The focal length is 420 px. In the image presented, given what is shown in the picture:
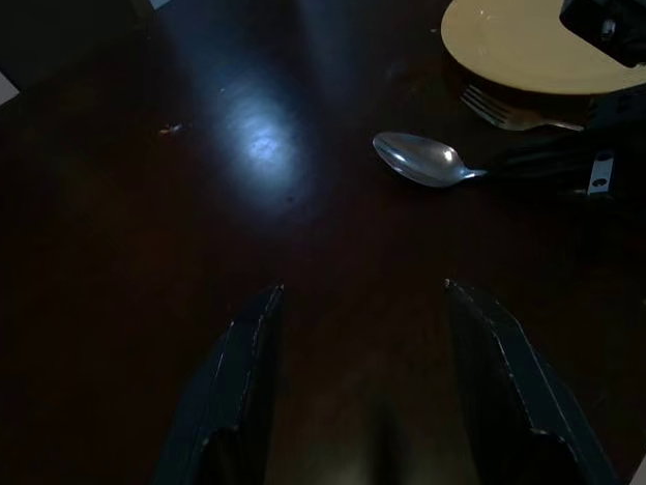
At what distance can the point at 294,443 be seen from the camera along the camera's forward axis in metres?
0.19

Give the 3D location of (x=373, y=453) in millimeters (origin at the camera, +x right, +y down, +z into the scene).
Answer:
(22, 90, 182)

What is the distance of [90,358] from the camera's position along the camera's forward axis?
9.95 inches

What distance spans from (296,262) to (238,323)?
16.9cm

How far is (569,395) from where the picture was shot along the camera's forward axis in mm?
66

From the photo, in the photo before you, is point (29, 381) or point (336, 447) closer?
point (336, 447)

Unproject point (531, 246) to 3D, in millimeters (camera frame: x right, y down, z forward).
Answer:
(110, 2, 224)

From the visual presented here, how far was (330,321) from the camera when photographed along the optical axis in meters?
0.23

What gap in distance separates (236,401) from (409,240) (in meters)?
0.19

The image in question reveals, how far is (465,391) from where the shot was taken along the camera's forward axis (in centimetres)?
8.6

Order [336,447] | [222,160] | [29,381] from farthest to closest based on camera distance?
[222,160], [29,381], [336,447]

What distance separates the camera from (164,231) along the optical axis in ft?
1.00

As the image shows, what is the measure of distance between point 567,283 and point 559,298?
0.033 feet

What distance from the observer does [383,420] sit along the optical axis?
7.47 inches

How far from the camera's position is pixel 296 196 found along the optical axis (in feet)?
0.96

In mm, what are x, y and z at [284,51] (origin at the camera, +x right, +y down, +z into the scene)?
(-39, -191, 428)

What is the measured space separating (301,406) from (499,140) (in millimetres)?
207

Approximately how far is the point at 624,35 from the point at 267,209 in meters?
0.21

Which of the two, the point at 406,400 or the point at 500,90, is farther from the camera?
the point at 500,90

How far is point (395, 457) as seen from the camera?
0.589 ft

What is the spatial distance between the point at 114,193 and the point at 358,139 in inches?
7.97

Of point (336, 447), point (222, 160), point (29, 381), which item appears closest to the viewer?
point (336, 447)

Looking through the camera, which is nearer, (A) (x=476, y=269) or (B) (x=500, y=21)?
(A) (x=476, y=269)
